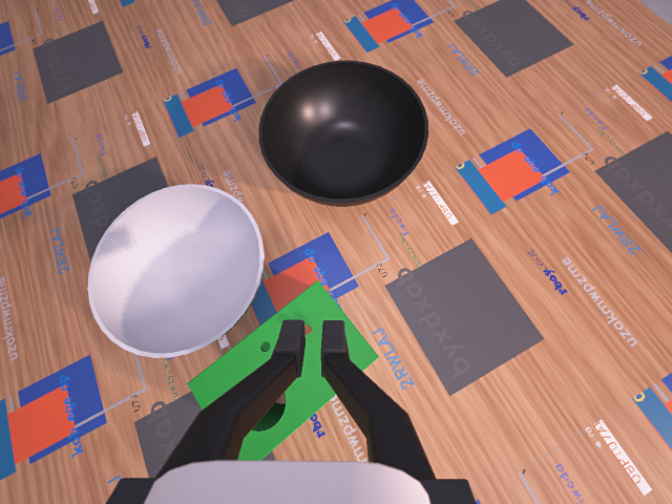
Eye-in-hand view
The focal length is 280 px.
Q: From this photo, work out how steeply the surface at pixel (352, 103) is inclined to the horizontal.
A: 52°
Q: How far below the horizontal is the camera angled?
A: 74°
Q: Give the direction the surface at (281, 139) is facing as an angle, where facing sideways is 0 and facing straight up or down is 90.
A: 31°
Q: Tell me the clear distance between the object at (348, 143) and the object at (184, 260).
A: 35 millimeters
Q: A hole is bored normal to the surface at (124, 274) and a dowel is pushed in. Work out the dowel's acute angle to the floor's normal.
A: 51°
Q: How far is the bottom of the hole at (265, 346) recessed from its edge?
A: 4 millimeters
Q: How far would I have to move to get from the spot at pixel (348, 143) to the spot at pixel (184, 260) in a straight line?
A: 191 millimeters
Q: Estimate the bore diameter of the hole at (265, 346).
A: 6 millimeters
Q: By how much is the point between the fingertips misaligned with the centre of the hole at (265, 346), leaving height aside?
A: 36 millimeters
